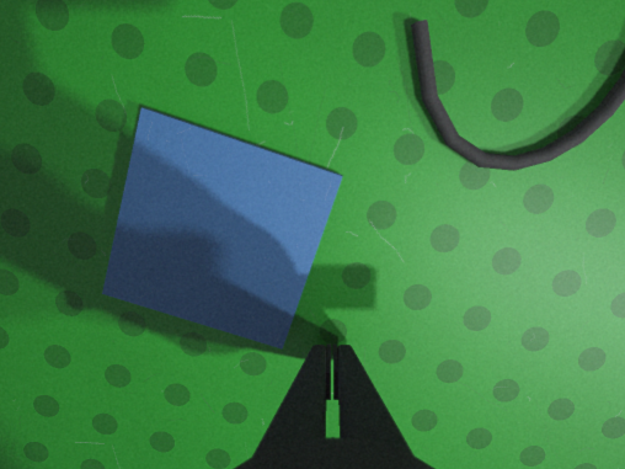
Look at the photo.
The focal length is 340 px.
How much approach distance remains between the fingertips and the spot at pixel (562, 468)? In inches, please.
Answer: 0.2 in.
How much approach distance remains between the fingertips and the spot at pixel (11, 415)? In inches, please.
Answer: 0.2 in.
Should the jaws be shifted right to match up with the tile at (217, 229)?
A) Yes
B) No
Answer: B
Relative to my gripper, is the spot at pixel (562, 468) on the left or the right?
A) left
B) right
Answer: B
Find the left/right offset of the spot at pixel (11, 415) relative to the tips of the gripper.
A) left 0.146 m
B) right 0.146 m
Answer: A
